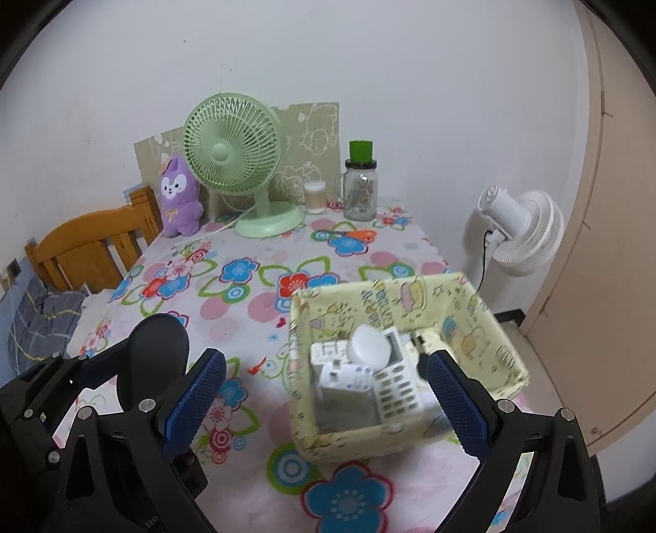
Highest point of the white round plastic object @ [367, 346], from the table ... 6.9 centimeters
